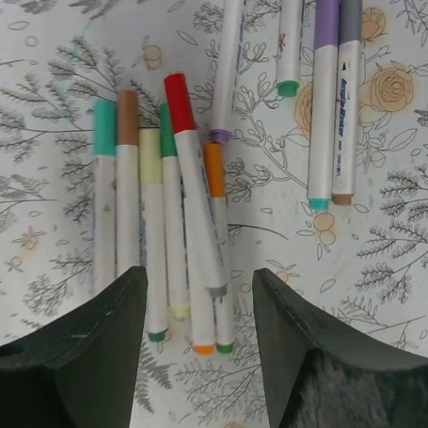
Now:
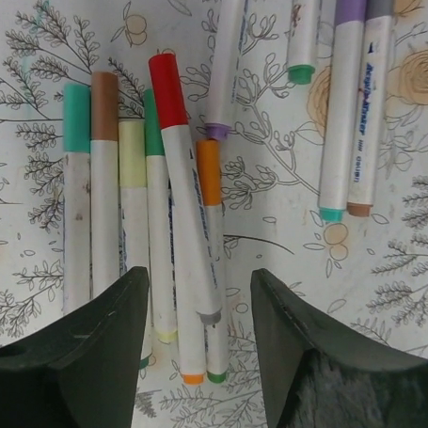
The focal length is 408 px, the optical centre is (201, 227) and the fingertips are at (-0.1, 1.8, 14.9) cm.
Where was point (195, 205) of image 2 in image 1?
[203, 196]
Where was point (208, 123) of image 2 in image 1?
[212, 129]
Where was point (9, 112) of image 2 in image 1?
[50, 125]
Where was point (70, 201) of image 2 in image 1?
[99, 196]
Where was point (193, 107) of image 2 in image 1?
[200, 118]
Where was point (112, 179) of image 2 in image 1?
[134, 177]
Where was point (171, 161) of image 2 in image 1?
[183, 160]
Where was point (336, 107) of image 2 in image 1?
[318, 115]
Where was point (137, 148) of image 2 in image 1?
[154, 151]
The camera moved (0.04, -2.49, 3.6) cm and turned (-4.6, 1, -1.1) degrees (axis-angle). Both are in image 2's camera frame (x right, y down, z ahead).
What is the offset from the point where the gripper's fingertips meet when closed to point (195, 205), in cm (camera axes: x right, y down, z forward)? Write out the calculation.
Match in image 1: (203, 196)
Lens distortion: small
With the camera's turn undone = (203, 196) rotated by (4.6, -1, 1.1) degrees = (197, 163)
Shift in y = 163 - 205 = -42 px
Pixels from centre = 163 - 227 = -64 px
Depth = (focal length * move down - pixels from centre * move ahead) / shift = (408 * (-2.49) - (-64) * 3.6) / (-42) = (-1015.92 - (-230.4)) / (-42) = -785.52 / (-42) = 18.7 cm
Right of the camera = (x - centre x) * depth / focal length = (195 - 201) * 18.7 / 408 = -0.3 cm
Down from the camera = (y - centre y) * depth / focal length = (205 - 227) * 18.7 / 408 = -1.0 cm
From the fingertips = (right, down, depth) - fingertips = (-0.3, -1.0, 18.7) - (-0.1, 1.8, 14.9) = (-0.2, -2.8, 3.8) cm
Between the fingers? no
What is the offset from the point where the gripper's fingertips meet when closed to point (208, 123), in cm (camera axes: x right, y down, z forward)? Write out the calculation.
Match in image 1: (212, 129)
Lens distortion: small
With the camera's turn undone = (212, 129) rotated by (4.6, -1, 1.1) degrees = (207, 94)
Shift in y = 94 - 123 = -29 px
Pixels from centre = 94 - 227 = -133 px
Depth = (focal length * move down - pixels from centre * move ahead) / shift = (408 * (-2.49) - (-133) * 3.6) / (-29) = (-1015.92 - (-478.8)) / (-29) = -537.12 / (-29) = 18.5 cm
Right of the camera = (x - centre x) * depth / focal length = (208 - 201) * 18.5 / 408 = 0.3 cm
Down from the camera = (y - centre y) * depth / focal length = (123 - 227) * 18.5 / 408 = -4.7 cm
From the fingertips = (right, down, depth) - fingertips = (0.3, -4.7, 18.5) - (-0.1, 1.8, 14.9) = (0.4, -6.5, 3.6) cm
Between the fingers? no
